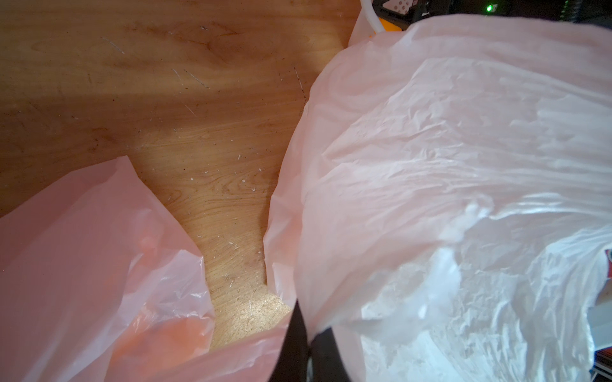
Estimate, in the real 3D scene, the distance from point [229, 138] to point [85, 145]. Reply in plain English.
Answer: The 3D distance between point [229, 138] and point [85, 145] comes to 14.9 centimetres.
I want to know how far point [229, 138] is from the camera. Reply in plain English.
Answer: The camera sees point [229, 138] at a depth of 29.1 centimetres.
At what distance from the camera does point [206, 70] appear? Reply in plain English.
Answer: The depth of point [206, 70] is 28.0 centimetres.
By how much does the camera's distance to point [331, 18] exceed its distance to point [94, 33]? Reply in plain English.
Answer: The camera's distance to point [331, 18] is greater than its distance to point [94, 33] by 11.1 centimetres.
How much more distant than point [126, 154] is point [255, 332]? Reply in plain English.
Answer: Behind point [126, 154], at a greater camera distance, sits point [255, 332], by 5.7 centimetres.
